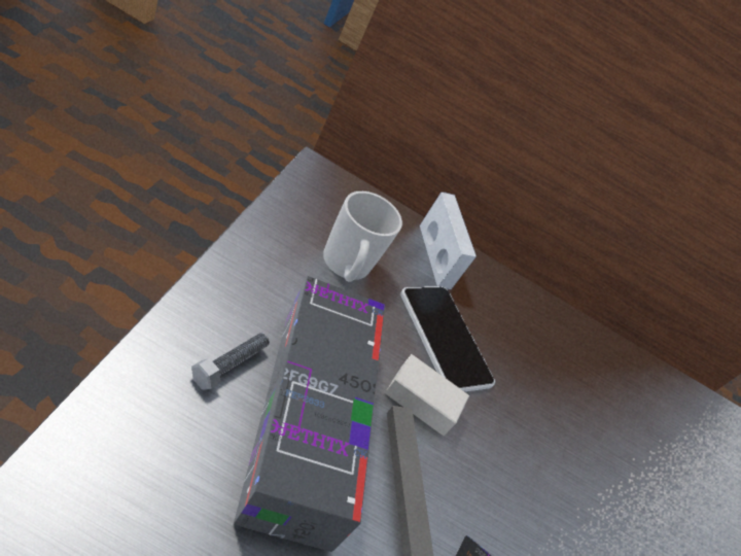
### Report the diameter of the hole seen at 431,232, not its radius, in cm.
About 3.2 centimetres.

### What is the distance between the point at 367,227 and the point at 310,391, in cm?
About 28.2 centimetres.

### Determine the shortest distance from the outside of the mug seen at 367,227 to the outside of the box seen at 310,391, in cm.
About 4.8 centimetres.

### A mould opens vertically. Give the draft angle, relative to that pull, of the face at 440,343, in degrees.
About 90°.

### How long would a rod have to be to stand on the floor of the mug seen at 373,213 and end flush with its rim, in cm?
About 7.9 centimetres.

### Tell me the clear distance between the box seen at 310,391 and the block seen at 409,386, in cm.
About 3.3 centimetres.

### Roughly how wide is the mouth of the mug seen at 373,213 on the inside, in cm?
About 6.5 centimetres.

